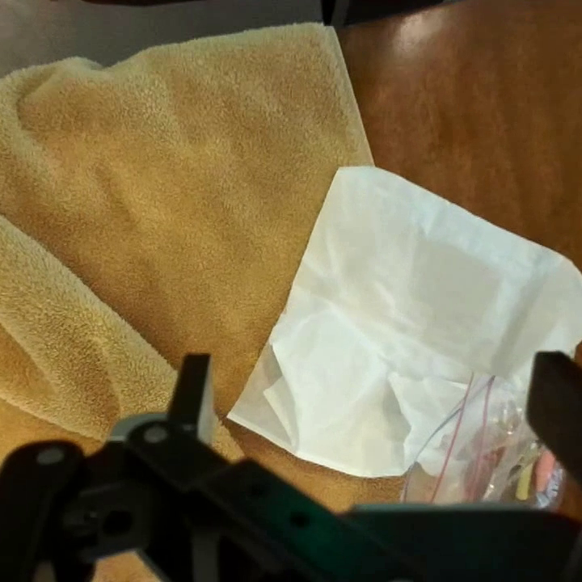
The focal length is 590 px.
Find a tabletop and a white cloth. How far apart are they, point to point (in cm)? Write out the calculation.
Tabletop: pixel (509, 105), depth ~ 38.5 cm
White cloth: pixel (388, 315), depth ~ 39.6 cm
Difference in the image plane ~ 15.7 cm
Depth difference = 39.6 - 38.5 = 1.1 cm
Straight-line distance = sqrt(difference in the image plane**2 + depth difference**2) = sqrt(15.7**2 + 1.1**2) = 15.7 cm
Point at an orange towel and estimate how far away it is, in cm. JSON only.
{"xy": [194, 203], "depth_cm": 40.5}
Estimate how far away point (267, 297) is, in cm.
41.3
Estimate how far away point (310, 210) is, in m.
0.401
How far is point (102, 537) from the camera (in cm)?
11.3
